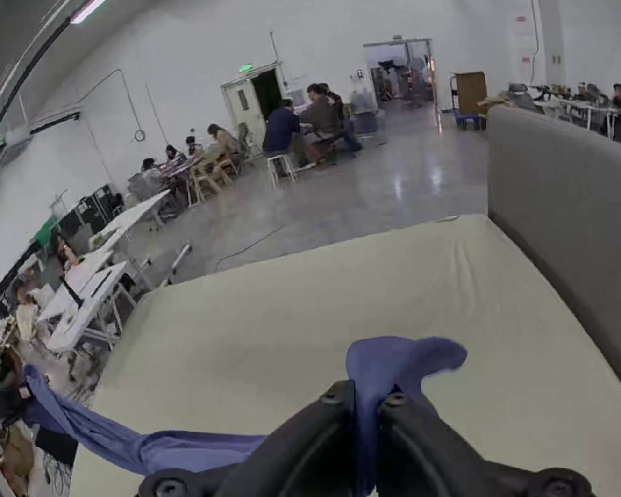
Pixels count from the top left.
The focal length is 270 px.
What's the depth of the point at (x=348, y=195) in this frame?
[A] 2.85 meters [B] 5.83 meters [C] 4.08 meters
[A] 2.85 meters
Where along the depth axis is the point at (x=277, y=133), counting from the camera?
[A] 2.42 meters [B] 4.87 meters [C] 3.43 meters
[C] 3.43 meters
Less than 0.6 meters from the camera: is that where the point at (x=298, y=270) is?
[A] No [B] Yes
[A] No
